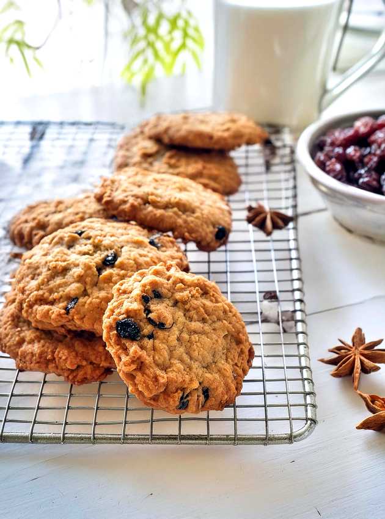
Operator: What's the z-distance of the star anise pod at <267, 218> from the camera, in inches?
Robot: 19.4 in
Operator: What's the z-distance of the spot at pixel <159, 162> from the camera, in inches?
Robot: 19.9 in
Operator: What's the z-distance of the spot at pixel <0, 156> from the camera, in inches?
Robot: 21.5 in
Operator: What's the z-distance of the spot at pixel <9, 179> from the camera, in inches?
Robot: 21.0 in
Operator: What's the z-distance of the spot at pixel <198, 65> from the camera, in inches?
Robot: 24.3 in
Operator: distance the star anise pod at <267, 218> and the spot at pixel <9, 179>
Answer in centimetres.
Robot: 16.7 cm
